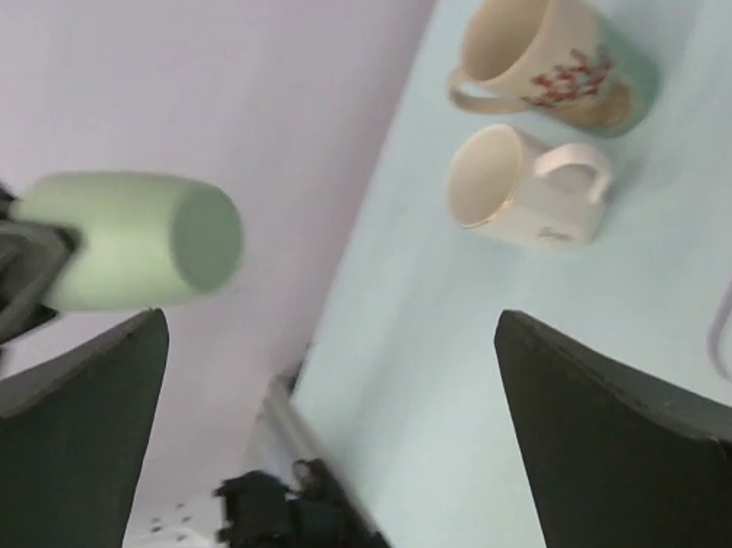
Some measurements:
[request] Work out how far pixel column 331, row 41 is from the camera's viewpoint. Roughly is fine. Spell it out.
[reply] Eighty centimetres
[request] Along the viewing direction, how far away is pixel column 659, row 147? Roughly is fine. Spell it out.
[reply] Forty-four centimetres
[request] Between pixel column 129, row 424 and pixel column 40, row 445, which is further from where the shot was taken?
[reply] Pixel column 129, row 424
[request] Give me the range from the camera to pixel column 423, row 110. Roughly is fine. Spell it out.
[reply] Seventy-four centimetres
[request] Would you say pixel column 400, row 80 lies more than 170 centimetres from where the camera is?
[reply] No
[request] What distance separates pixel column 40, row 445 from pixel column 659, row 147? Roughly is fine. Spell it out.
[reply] Forty-seven centimetres
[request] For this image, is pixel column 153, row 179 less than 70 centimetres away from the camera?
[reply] Yes
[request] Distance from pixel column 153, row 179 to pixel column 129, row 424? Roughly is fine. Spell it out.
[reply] Eighteen centimetres
